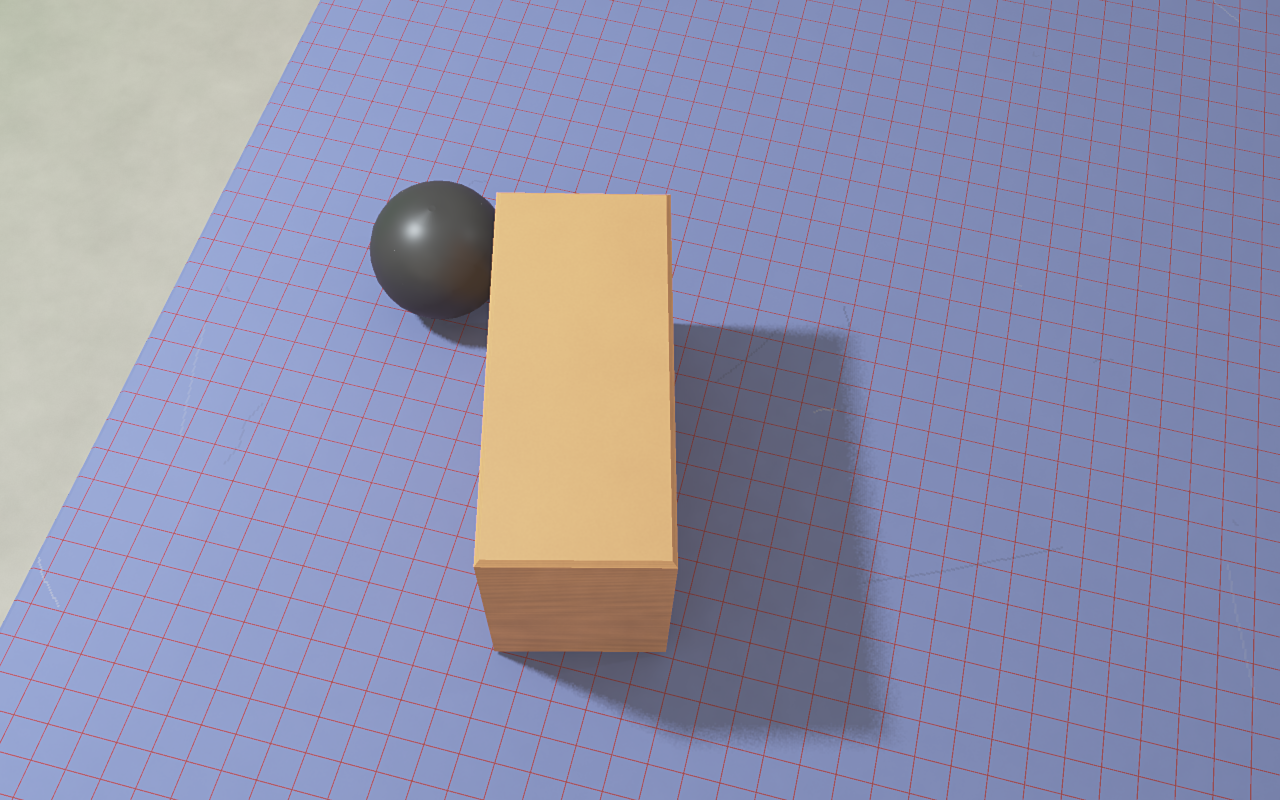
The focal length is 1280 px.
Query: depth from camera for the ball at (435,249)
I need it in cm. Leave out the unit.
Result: 38.6
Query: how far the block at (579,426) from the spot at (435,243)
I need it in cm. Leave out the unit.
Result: 9.4
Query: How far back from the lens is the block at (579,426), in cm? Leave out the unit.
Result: 32.5
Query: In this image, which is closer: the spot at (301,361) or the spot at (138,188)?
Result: spot at (301,361)
